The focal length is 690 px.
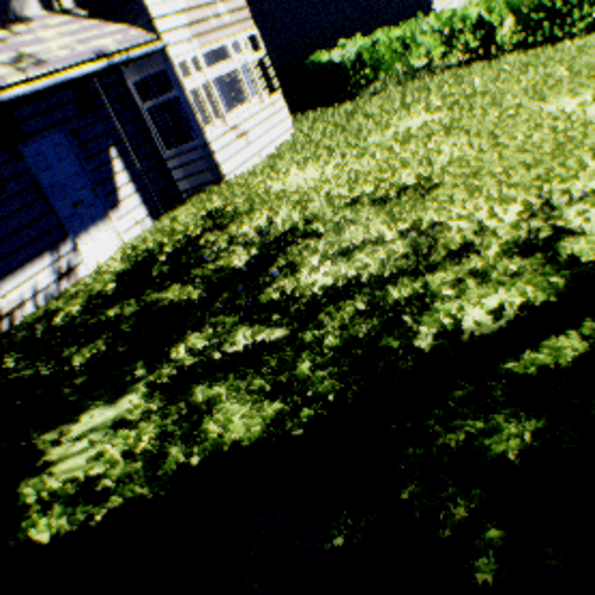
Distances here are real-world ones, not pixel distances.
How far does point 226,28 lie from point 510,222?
33.5 feet

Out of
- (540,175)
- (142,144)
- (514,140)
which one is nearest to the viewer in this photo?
(540,175)

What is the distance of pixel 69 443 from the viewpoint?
6155mm

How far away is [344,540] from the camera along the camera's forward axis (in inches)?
150

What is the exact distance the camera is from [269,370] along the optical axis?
6.21 metres

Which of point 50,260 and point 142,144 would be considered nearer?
point 50,260

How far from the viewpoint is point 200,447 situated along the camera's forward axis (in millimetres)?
5200

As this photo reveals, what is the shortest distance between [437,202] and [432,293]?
9.61ft

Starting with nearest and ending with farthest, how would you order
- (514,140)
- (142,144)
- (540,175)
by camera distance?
(540,175) < (514,140) < (142,144)

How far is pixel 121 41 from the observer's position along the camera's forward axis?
41.4 feet

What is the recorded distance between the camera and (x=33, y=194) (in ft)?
37.7

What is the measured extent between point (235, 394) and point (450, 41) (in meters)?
17.1

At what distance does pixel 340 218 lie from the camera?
985 centimetres

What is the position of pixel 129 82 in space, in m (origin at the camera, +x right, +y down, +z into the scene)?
(-3.25, -4.11, 14.34)

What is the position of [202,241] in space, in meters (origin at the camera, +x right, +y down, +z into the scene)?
(-1.44, -0.79, 10.99)

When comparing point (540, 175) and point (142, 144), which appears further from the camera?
point (142, 144)

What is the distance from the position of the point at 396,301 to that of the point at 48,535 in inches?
143

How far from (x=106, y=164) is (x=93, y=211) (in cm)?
107

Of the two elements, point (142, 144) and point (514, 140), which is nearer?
point (514, 140)

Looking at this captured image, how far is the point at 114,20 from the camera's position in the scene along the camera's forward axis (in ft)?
45.5

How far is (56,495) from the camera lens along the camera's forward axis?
5334 mm

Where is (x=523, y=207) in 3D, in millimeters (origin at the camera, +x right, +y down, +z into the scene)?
(2645, -1001, 8073)

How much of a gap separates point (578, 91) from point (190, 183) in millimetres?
7826
